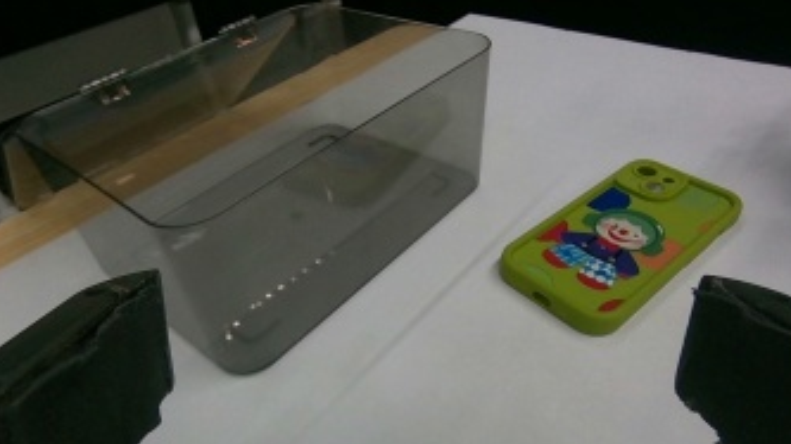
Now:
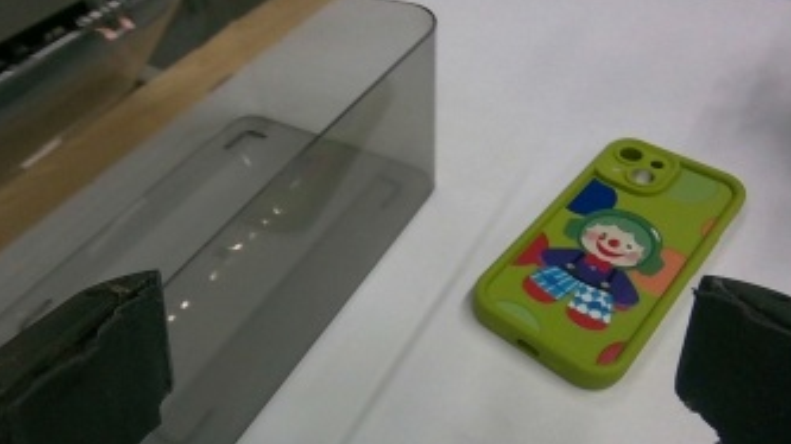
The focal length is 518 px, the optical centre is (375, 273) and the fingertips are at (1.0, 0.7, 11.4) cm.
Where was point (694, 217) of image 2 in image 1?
[695, 219]
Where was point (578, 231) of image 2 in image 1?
[594, 221]
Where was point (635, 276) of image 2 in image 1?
[638, 256]
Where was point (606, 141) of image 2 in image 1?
[627, 160]
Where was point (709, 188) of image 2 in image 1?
[710, 200]
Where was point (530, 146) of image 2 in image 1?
[562, 162]
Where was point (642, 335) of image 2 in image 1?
[639, 297]
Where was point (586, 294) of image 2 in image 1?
[595, 265]
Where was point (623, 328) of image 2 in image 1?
[623, 290]
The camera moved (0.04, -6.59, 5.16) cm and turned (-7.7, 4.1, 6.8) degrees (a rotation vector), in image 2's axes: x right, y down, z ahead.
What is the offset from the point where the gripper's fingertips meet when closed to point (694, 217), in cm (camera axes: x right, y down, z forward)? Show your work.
Same point in image 1: (695, 219)
Lens distortion: small
With the camera's turn undone = (695, 219) rotated by (7.7, -4.1, -6.8) degrees = (641, 116)
Shift in y = 116 − 217 = -101 px
Pixels from centre = 116 − 273 = -157 px
Depth = (focal length × move down − pixels from centre × move ahead) / shift = (518 × (-6.59) − (-157) × 5.16) / (-101) = (-3413.62 − (-810.12)) / (-101) = -2603.5 / (-101) = 25.8 cm
Right of the camera ≈ 16.1 cm
Down from the camera ≈ -2.8 cm
From the fingertips = (right, down, depth) − fingertips = (16.1, -2.8, 25.8) − (1.0, 0.7, 11.4) = (15.1, -3.5, 14.4) cm
If I closed now, would that point be between the fingertips? no
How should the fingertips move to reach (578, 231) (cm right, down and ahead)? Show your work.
Same point in image 1: (594, 221)
Lens distortion: small
With the camera's turn undone = (594, 221) rotated by (7.7, -4.1, -6.8) degrees = (545, 128)
Shift in y = 128 − 231 = -103 px
Pixels from centre = 128 − 273 = -145 px
Depth = (focal length × move down − pixels from centre × move ahead) / shift = (518 × (-6.59) − (-145) × 5.16) / (-103) = (-3413.62 − (-748.2)) / (-103) = -2665.42 / (-103) = 25.9 cm
Right of the camera = (x − centre x) × depth / focal length = (578 − 375) × 25.9 / 518 = 10.2 cm
Down from the camera = (y − centre y) × depth / focal length = (231 − 273) × 25.9 / 518 = -2.1 cm
From the fingertips = (right, down, depth) − fingertips = (10.2, -2.1, 25.9) − (1.0, 0.7, 11.4) = (9.2, -2.8, 14.5) cm
If I closed now, would that point be between the fingertips? no
